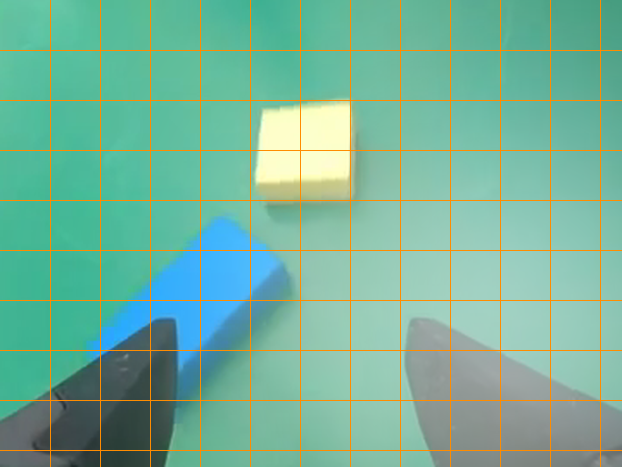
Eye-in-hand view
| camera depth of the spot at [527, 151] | 0.19 m |
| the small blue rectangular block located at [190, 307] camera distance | 0.16 m |
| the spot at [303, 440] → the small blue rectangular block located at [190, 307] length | 0.05 m |
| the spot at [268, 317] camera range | 0.17 m |
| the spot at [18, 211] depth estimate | 0.21 m |
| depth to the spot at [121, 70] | 0.24 m |
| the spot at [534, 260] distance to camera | 0.17 m |
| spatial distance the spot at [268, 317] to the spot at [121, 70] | 0.14 m |
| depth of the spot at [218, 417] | 0.16 m |
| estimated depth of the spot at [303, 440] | 0.15 m |
